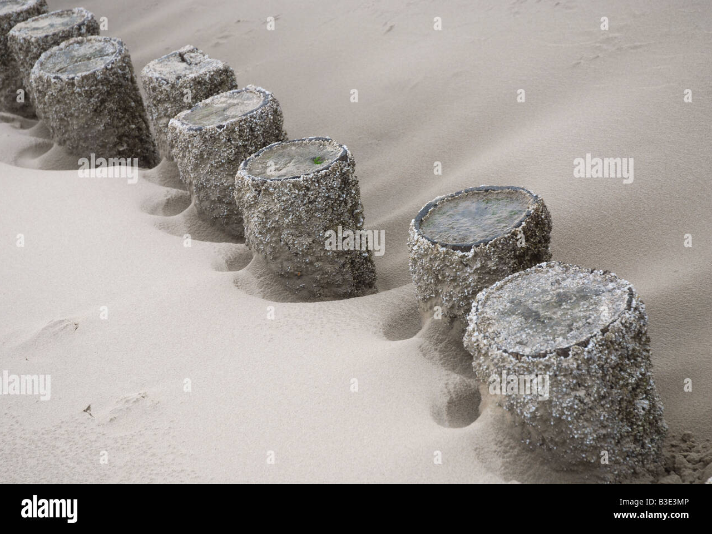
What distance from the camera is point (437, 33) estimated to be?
501cm

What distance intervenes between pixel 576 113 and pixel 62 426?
9.45ft

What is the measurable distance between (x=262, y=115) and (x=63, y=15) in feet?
9.28

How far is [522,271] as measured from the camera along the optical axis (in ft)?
6.98

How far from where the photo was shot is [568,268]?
83.6 inches

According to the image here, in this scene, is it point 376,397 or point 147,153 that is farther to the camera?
point 147,153

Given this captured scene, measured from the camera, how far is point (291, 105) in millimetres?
5128

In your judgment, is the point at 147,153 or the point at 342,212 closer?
the point at 342,212

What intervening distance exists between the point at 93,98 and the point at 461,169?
215 cm

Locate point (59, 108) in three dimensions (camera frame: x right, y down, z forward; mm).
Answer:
(-1749, -933, 4099)

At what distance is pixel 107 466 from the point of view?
1973 mm

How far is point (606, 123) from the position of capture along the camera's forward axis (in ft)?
11.4

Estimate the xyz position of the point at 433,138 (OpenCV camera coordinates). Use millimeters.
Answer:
(469, -779, 4208)

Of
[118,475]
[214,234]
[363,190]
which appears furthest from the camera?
[363,190]

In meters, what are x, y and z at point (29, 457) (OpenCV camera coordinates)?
(-0.95, 0.56, 2.03)

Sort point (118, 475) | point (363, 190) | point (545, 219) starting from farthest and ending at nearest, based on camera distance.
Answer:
1. point (363, 190)
2. point (545, 219)
3. point (118, 475)

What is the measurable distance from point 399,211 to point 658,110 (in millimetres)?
1377

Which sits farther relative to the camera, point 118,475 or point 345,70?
point 345,70

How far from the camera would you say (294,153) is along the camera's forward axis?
9.51 feet

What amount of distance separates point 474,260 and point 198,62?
2.44m

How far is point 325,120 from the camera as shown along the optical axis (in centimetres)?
487

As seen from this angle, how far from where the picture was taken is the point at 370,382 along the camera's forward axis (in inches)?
87.1

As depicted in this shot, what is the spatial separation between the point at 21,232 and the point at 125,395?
1.44 m
